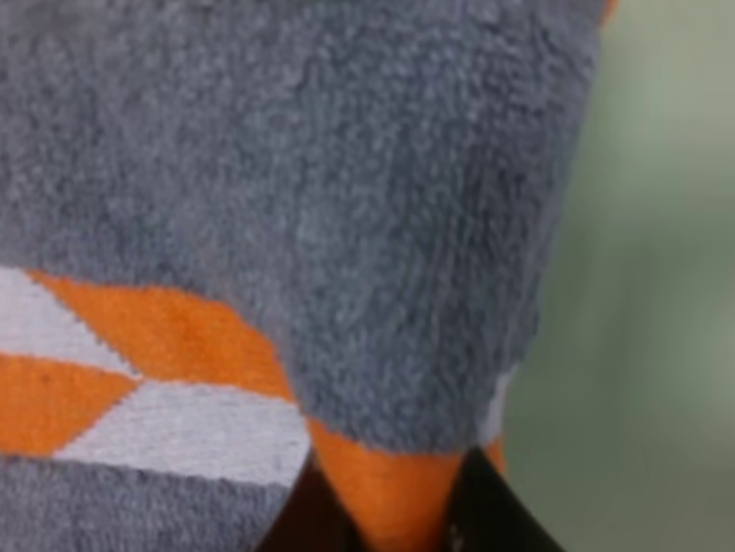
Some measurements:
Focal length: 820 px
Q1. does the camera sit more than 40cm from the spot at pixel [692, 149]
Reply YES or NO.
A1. NO

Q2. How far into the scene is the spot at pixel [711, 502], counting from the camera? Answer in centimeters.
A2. I'd estimate 25.4cm.

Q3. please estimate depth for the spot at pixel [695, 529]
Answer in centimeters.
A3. About 25.4cm from the camera.

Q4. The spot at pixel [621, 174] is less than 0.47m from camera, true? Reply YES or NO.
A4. YES

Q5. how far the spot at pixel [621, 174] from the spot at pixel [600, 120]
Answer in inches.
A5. Roughly 0.6in.

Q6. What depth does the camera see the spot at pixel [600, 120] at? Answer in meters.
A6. Around 0.215m.

